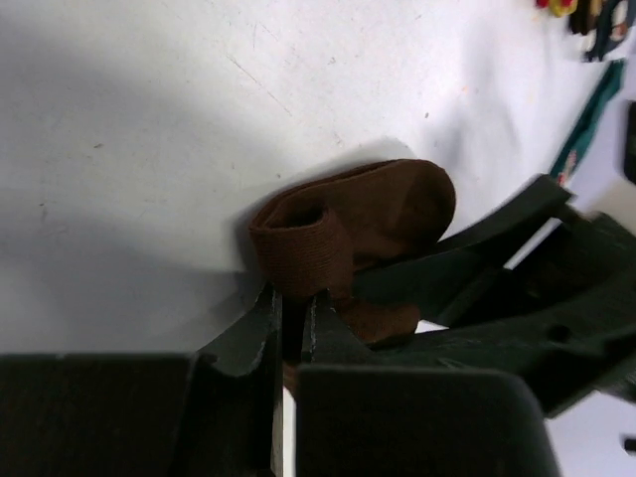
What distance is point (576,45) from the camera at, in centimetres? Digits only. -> 39.5
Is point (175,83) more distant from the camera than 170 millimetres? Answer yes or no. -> no
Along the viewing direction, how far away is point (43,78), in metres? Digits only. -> 0.084
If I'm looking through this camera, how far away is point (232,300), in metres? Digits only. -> 0.154
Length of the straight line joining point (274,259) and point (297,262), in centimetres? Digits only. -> 0.8
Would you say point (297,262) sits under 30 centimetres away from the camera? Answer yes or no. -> yes
